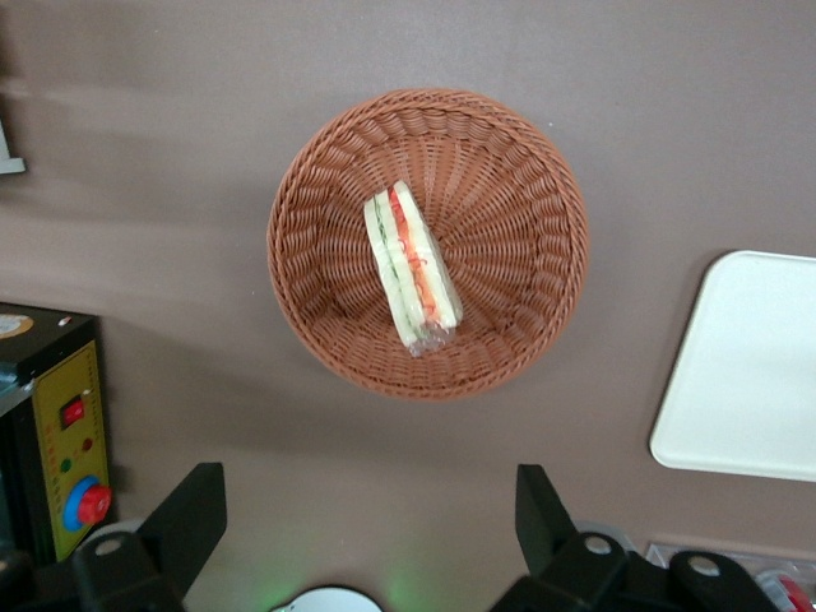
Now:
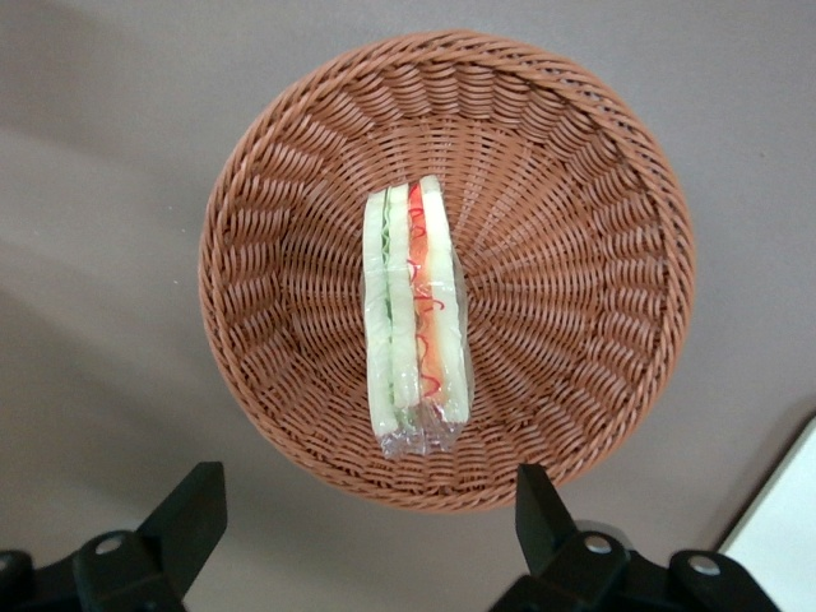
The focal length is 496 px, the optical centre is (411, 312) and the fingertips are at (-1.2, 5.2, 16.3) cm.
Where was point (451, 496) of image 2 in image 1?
[470, 383]
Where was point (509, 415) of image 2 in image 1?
[497, 322]
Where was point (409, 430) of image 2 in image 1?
[424, 338]
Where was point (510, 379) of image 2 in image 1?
[490, 297]
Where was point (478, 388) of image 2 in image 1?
[471, 309]
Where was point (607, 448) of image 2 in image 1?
[560, 325]
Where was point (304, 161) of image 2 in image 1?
[317, 193]
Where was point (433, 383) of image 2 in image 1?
[430, 308]
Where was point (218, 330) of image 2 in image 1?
[293, 314]
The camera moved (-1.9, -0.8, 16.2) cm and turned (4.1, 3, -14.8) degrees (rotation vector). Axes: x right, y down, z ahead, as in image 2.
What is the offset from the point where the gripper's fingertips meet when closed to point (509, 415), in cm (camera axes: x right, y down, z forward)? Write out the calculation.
In image 1: (497, 322)
Lens distortion: small
Corrected for the turn = (497, 322) rotated by (-4.1, -3, 14.8) degrees = (461, 375)
Shift in x = 461 - 509 = -48 px
Pixels from centre = 461 - 411 = 50 px
Depth = (focal length * move right - pixels from centre * move ahead) / shift = (496 * (-1.9) - 50 * 16.2) / (-48) = (-942.4 - 810) / (-48) = -1752.4 / (-48) = 36.5 cm
Right of the camera = (x - centre x) * depth / focal length = (509 - 411) * 36.5 / 496 = 7.2 cm
Down from the camera = (y - centre y) * depth / focal length = (415 - 312) * 36.5 / 496 = 7.6 cm
Offset = (right, down, depth) - fingertips = (7.2, 7.6, 36.5) - (-1.2, 5.2, 16.3) = (8.4, 2.4, 20.2) cm
Between the fingers? no
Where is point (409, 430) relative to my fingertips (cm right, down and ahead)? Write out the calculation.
In image 1: (424, 338)
Lens distortion: small
Corrected for the turn = (424, 338) rotated by (-4.1, -3, 14.8) degrees = (387, 373)
Shift in y = 373 - 430 = -57 px
Pixels from centre = 373 - 312 = 61 px
Depth = (focal length * move down - pixels from centre * move ahead) / shift = (496 * (-0.8) - 61 * 16.2) / (-57) = (-396.8 - 988.2) / (-57) = -1385 / (-57) = 24.3 cm
Right of the camera = (x - centre x) * depth / focal length = (409 - 411) * 24.3 / 496 = -0.1 cm
Down from the camera = (y - centre y) * depth / focal length = (430 - 312) * 24.3 / 496 = 5.8 cm
Offset = (right, down, depth) - fingertips = (-0.1, 5.8, 24.3) - (-1.2, 5.2, 16.3) = (1.1, 0.6, 8.0) cm
Between the fingers? no
